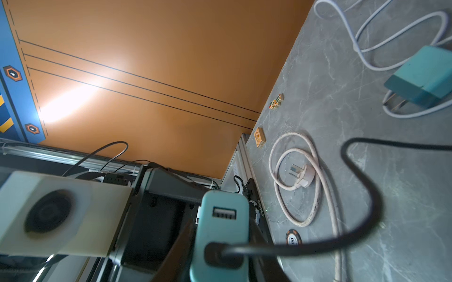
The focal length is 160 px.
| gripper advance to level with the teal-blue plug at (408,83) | 0.109m |
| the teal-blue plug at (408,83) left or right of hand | Right |
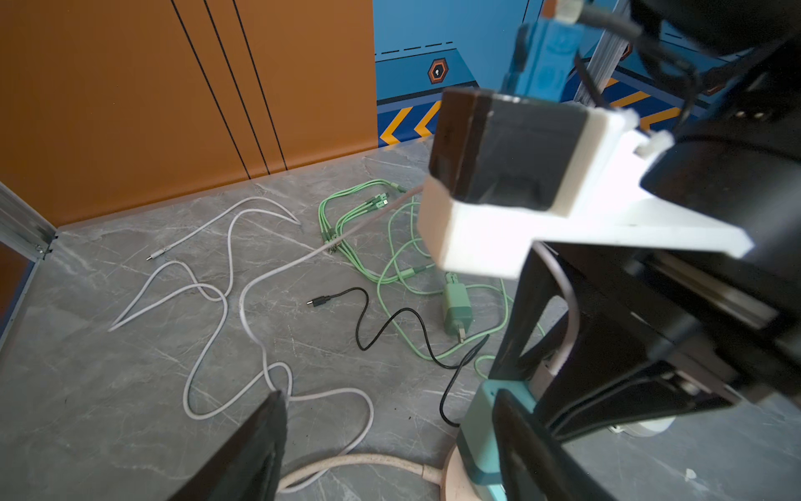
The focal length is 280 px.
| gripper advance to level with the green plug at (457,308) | 0.192m |
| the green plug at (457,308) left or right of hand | Right |
